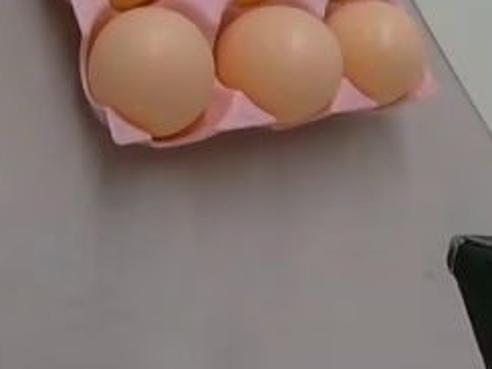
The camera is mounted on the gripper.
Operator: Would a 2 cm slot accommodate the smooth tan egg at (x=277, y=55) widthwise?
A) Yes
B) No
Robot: B) No
